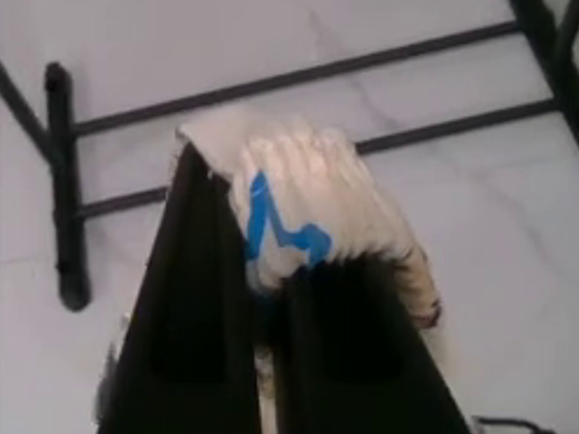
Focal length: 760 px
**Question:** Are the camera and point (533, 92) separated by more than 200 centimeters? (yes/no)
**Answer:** No.

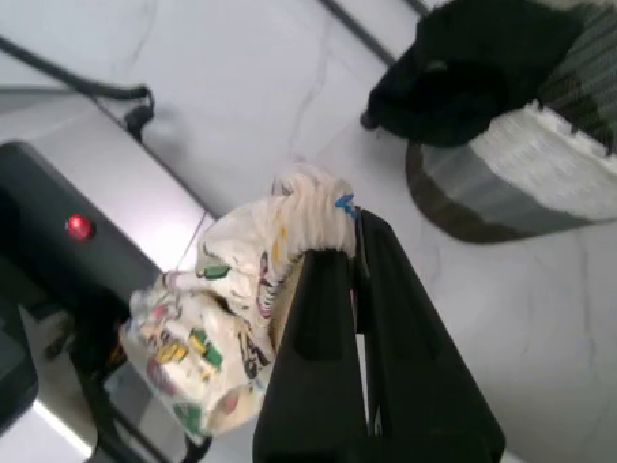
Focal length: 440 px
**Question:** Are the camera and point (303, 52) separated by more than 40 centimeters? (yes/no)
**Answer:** Yes.

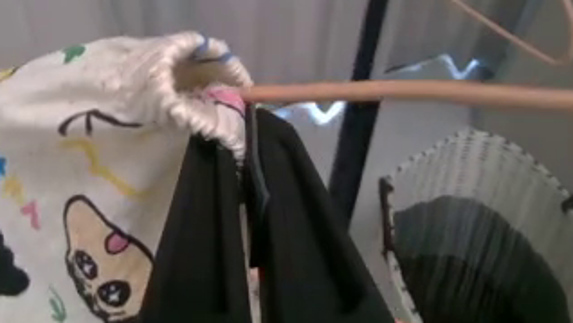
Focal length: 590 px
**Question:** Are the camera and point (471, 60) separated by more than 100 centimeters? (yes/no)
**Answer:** Yes.

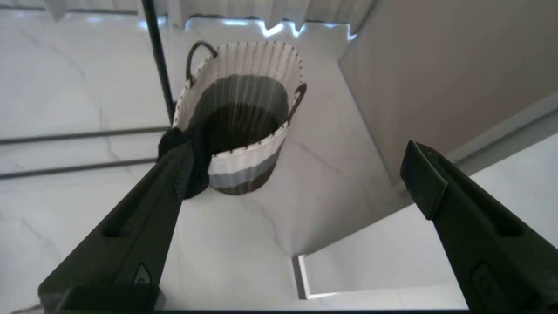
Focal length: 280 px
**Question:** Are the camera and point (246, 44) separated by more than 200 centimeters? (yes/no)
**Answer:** No.

